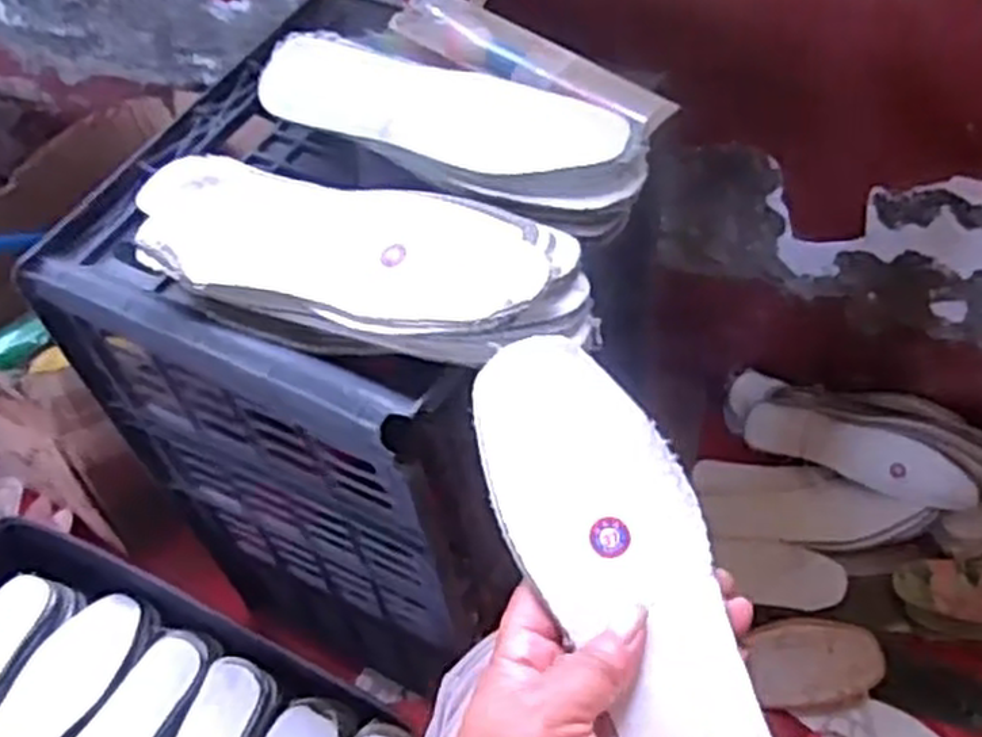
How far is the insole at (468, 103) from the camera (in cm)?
56.9
